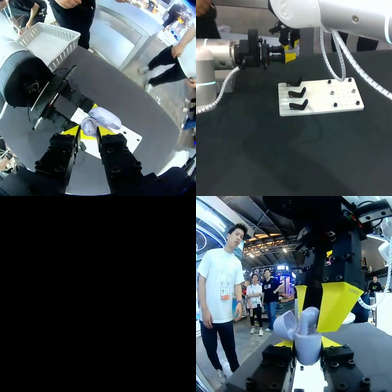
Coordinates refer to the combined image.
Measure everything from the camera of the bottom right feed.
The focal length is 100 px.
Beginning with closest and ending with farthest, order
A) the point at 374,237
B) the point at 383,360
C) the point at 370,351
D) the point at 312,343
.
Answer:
the point at 312,343, the point at 383,360, the point at 370,351, the point at 374,237

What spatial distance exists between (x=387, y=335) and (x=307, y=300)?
582 mm

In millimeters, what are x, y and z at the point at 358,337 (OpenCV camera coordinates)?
(327, 224, 410)

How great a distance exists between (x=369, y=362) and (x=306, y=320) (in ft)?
1.076

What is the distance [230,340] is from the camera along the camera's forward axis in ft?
2.199

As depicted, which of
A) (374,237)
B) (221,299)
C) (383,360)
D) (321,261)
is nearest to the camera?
(321,261)

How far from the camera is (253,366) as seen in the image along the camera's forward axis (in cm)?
24.3

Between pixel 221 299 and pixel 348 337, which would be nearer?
pixel 348 337

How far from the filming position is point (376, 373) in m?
0.143

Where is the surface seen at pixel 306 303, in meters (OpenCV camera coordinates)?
(0.013, 0.009, 0.102)

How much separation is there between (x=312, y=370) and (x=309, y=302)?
0.819ft

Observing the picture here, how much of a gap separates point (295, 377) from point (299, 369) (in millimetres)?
37

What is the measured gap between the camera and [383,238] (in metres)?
2.279

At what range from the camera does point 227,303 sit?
64.8 centimetres

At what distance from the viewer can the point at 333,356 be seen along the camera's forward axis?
0.198 feet

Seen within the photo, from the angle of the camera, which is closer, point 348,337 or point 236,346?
point 348,337

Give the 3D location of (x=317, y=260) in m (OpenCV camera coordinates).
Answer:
(0.024, -0.036, 0.100)

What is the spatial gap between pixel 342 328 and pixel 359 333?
0.126 metres

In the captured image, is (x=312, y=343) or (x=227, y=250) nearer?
(x=312, y=343)

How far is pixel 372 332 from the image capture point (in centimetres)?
42.7

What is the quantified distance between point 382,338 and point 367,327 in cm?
21.0

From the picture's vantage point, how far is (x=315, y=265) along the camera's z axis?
0.101 m

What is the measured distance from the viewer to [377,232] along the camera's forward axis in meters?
2.311
